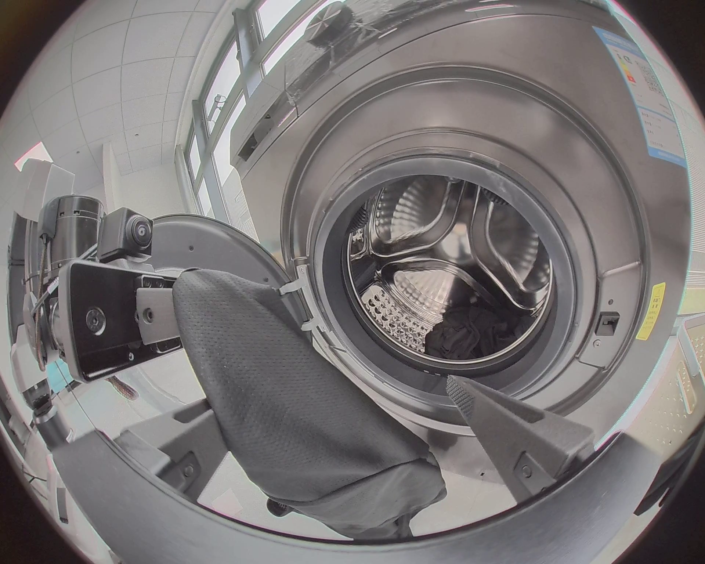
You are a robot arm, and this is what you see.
Measure the spot at (503, 275) to the spot at (358, 176), straight line. Report lengths in cm. Leave out the unit.
39.2
From where this photo was taken, how far away is the spot at (418, 182)? Report lengths in cm. Leave out the unit.
41.1
Camera-to-spot at (398, 293) range? Report lengths in cm. Leave out the unit.
56.6
Which one is closer up, the spot at (503, 275) or the spot at (329, 259)?
spot at (329, 259)
How far into the scene is the spot at (482, 219), counting from the camera? Report lengths in cm. Leave out the unit.
34.1
I need the depth offset of the spot at (268, 204) relative to the spot at (358, 176), please. Report lengths in cm. Leave out the unit.
10.7
dist the spot at (482, 219) to the spot at (268, 204)? Report lengths in cm. Leave out the unit.
41.1
Tell me the distance between the spot at (418, 182) and the spot at (329, 259). Report lengths in cm. Leave out the unit.
30.8
